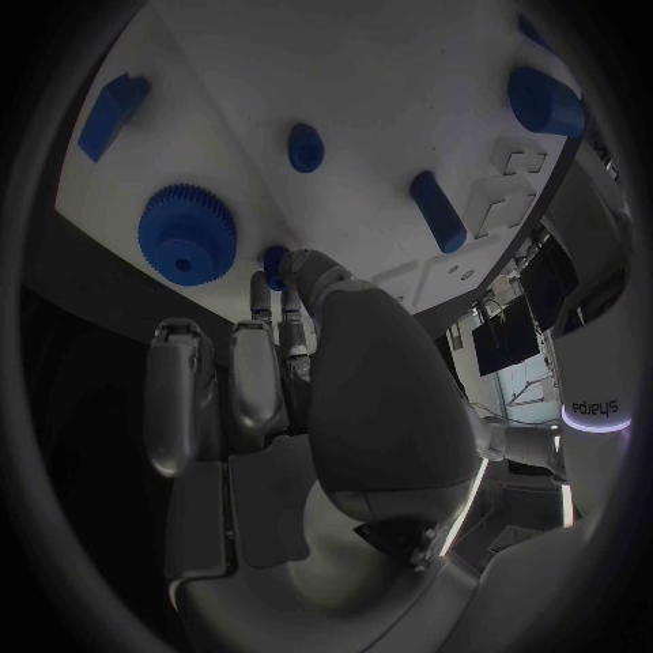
Tell me the distance from the viewpoint to point (376, 131).
Answer:
approximately 61 millimetres
Please report the distance between the lens and point (177, 249).
Answer:
approximately 75 millimetres
depth from camera for point (260, 249)
Answer:
approximately 123 millimetres
In this picture, how far from the camera is point (444, 225)?
Answer:
approximately 75 millimetres
Guess how far point (309, 236) is from the lens.
Answer:
approximately 107 millimetres
Camera distance of point (461, 289)?
Answer:
approximately 269 millimetres
Depth reading at point (416, 153)?
Answer:
approximately 70 millimetres
